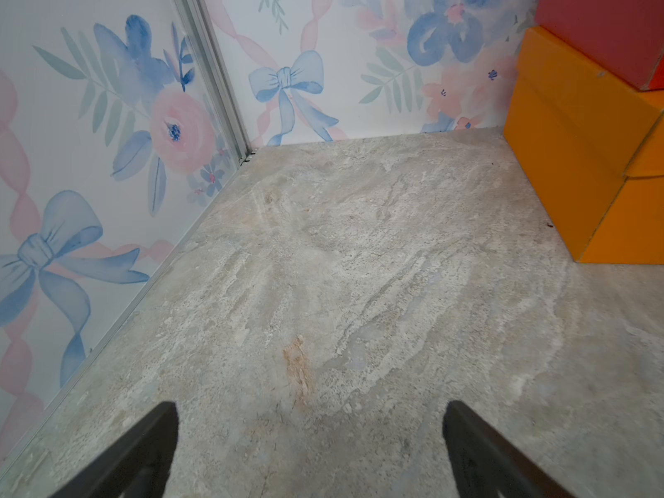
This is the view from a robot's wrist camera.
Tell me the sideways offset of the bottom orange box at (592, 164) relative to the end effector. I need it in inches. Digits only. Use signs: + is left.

-8.5

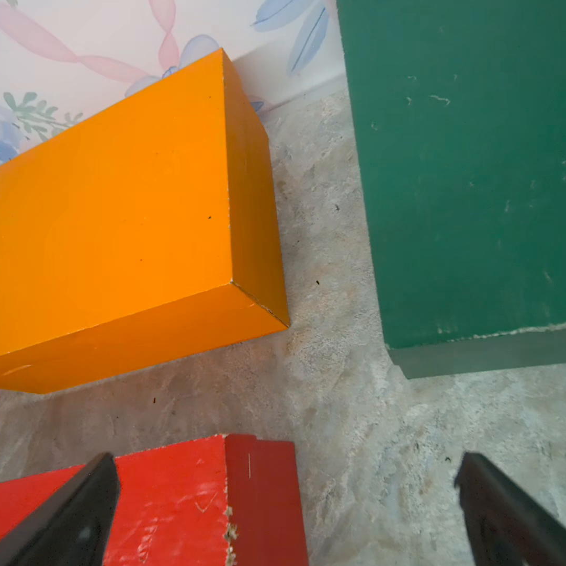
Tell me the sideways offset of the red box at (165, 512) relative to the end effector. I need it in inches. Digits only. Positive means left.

3.0

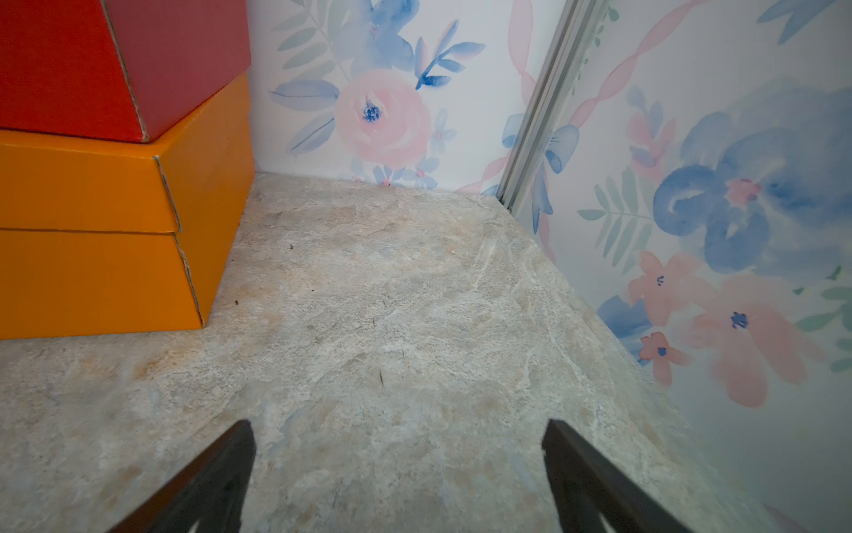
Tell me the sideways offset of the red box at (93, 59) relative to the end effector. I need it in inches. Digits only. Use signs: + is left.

5.2

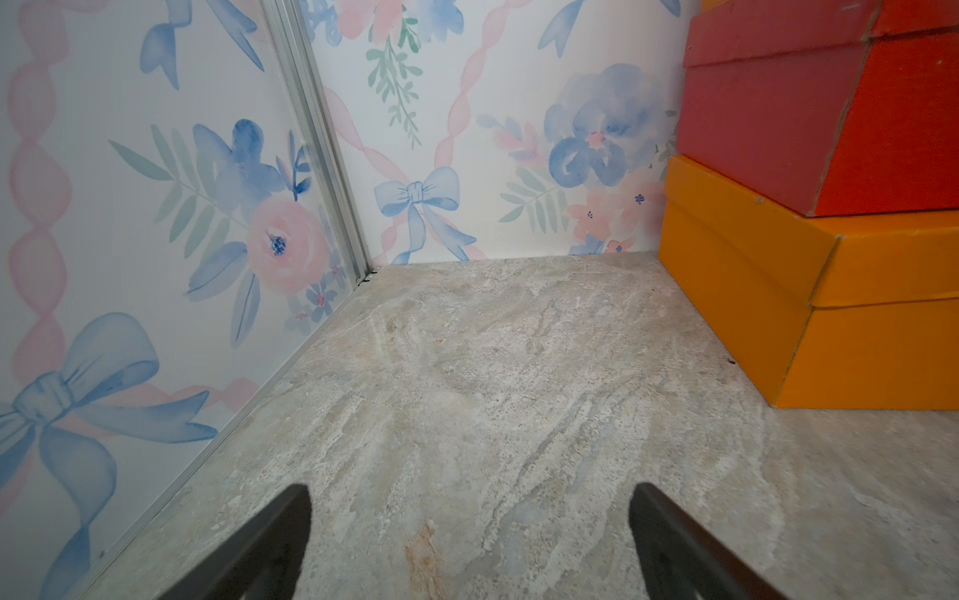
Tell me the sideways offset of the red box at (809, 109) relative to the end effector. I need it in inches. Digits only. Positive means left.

-7.3

